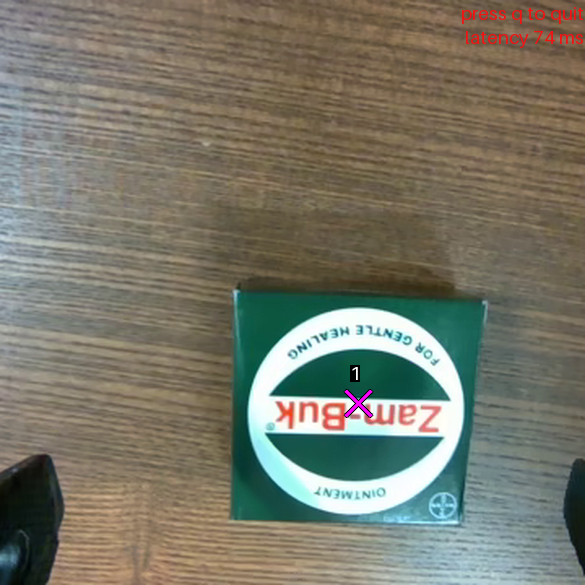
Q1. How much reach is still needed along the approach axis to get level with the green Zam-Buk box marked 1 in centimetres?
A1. 3.9

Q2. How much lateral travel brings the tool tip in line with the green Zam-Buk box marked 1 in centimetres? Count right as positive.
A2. 0.8

